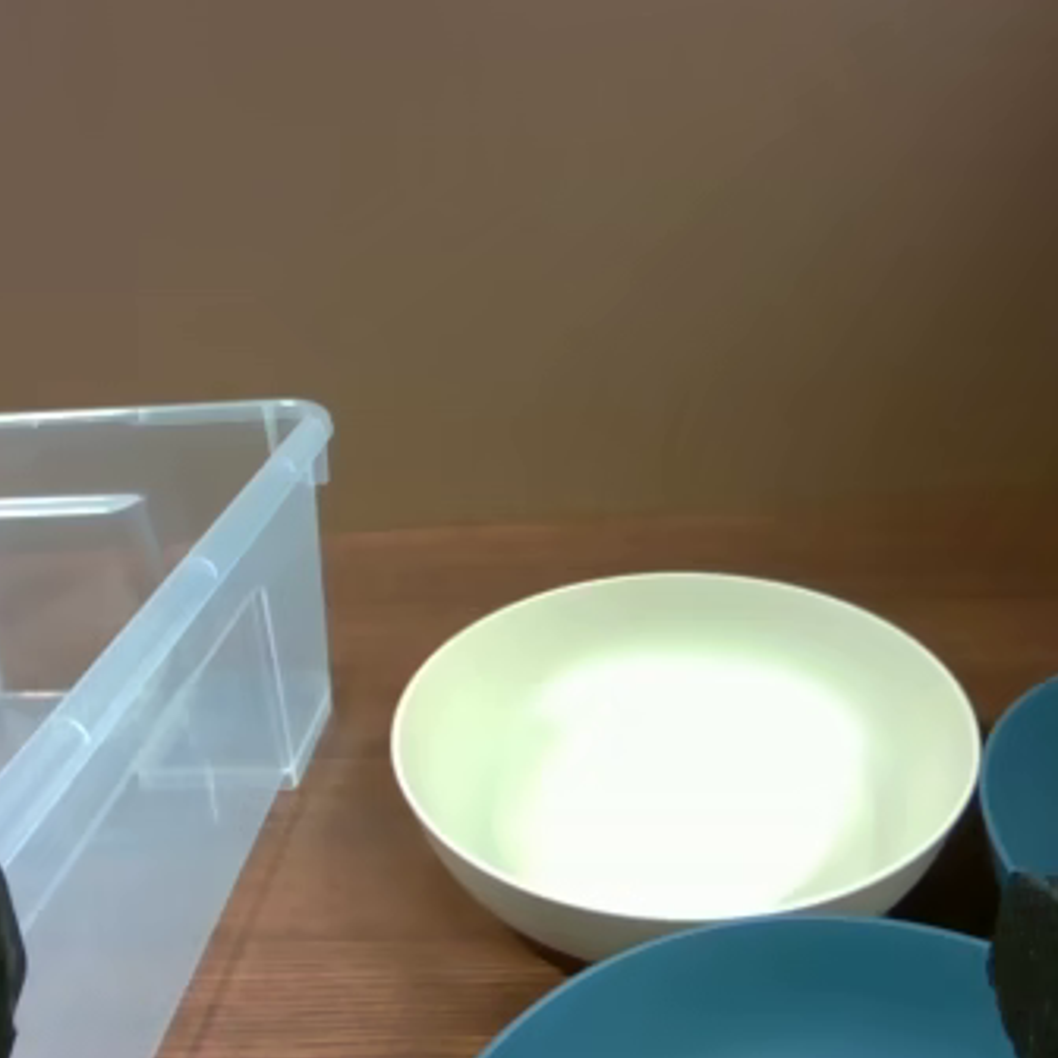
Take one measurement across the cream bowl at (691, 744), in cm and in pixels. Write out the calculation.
Actual size ≈ 19.3 cm
Edge pixels: (406, 801), (969, 708)
Size in pixels = √((969 − 406)² + (801 − 708)²) = 571 px
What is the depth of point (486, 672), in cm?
42.0
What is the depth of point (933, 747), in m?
0.349
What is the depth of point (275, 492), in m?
0.357
